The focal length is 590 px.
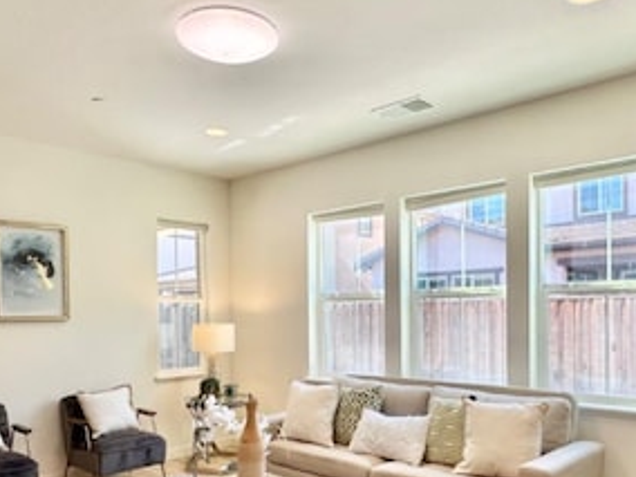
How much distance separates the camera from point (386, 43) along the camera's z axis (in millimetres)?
3092

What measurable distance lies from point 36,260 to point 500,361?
359 cm

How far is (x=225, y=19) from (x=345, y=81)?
1.06 m

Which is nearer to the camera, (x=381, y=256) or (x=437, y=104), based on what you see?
(x=437, y=104)

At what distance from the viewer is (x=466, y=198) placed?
423 centimetres

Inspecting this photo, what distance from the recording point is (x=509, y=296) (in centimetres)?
385

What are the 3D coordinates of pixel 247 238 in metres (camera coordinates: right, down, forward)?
(-0.68, 0.05, 5.82)

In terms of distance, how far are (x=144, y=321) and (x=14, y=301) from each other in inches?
42.8

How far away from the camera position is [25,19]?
2.86 m

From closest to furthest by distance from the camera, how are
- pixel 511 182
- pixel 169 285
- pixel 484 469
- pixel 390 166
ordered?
pixel 484 469
pixel 511 182
pixel 390 166
pixel 169 285

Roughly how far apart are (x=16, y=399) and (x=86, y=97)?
92.5 inches

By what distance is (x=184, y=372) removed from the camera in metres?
5.45

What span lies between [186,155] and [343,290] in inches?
69.1

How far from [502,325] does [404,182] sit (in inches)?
52.5

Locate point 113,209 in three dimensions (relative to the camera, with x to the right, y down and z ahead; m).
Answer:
(-1.75, -0.20, 5.18)

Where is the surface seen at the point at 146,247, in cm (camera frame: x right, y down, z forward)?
(-153, 13, 536)

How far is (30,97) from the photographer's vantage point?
383 cm

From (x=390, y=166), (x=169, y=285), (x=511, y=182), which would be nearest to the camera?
(x=511, y=182)

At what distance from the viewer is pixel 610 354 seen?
3.42 metres

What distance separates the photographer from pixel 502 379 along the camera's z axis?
152 inches

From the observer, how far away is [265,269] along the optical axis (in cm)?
561

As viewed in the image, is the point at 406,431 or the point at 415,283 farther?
the point at 415,283

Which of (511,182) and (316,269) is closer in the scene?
(511,182)
